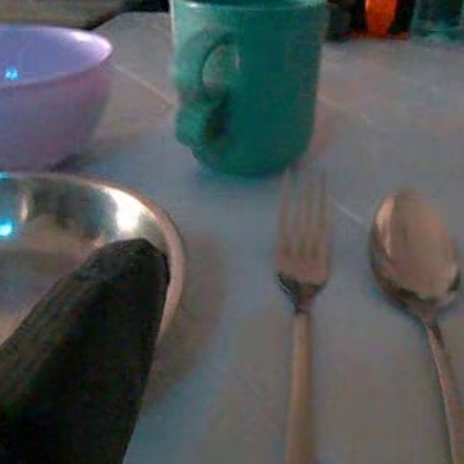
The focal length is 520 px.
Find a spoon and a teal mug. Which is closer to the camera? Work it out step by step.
Spoon: at (414, 262), depth ≈ 21.6 cm
Teal mug: at (246, 41), depth ≈ 24.1 cm
Comparison: 21.6 < 24.1
Closer to the camera: spoon
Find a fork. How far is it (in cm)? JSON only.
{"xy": [303, 263], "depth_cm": 22.4}
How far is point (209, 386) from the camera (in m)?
0.170
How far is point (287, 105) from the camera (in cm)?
27.0
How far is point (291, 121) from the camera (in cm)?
27.9
